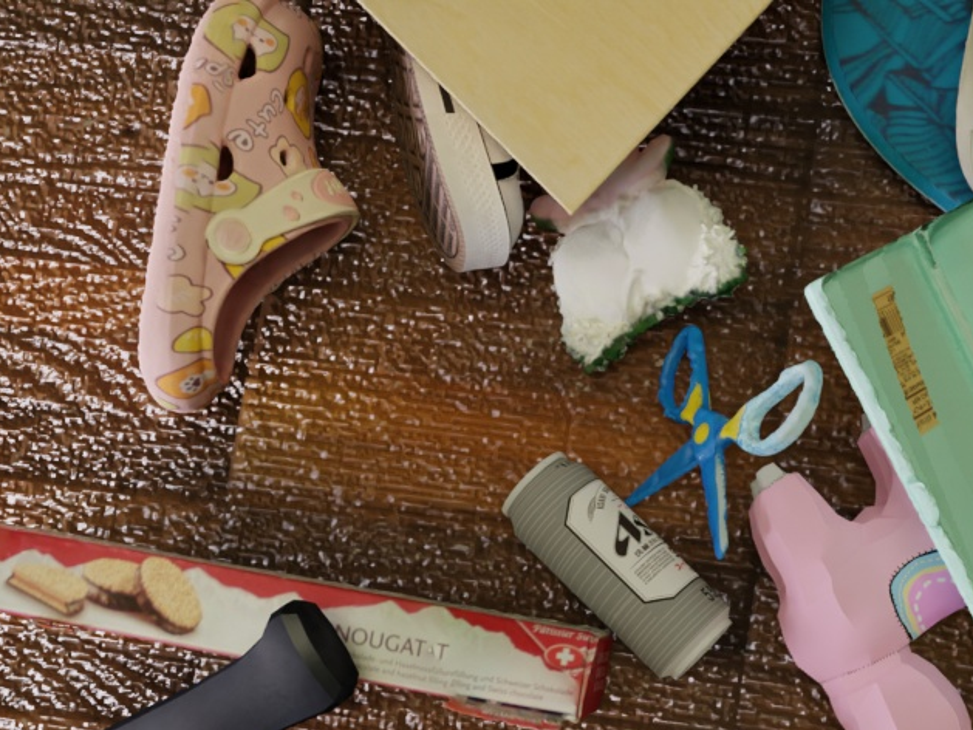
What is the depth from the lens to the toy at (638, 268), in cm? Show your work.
Opposite edges: (561, 336), (734, 230)
Physical size across the line of sight: about 9.1 cm
Size in pixels = sqrt((734 - 561)^2 + (336 - 230)^2) = 203 px
Focal length: about 1420 px
Distance = focal length * physical size / size in pixels = 1420 * 9.1 / 203 = 63.7 cm
